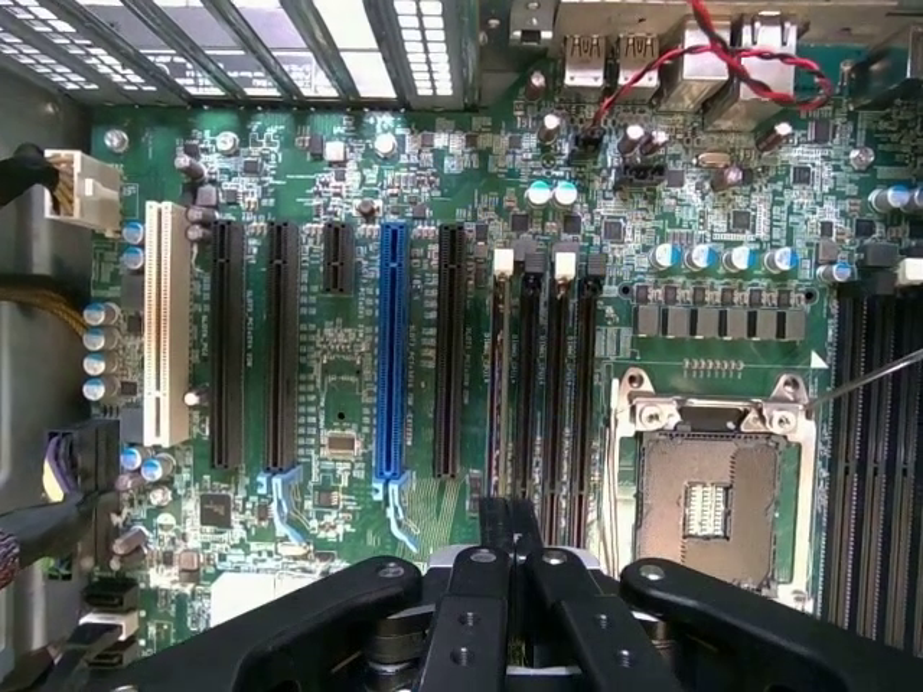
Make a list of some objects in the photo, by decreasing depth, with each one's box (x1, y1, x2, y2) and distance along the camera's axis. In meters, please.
- black cable connector: [42, 623, 123, 692], 0.199 m
- green motherboard: [92, 86, 920, 653], 0.197 m
- white power connector: [45, 150, 123, 236], 0.192 m

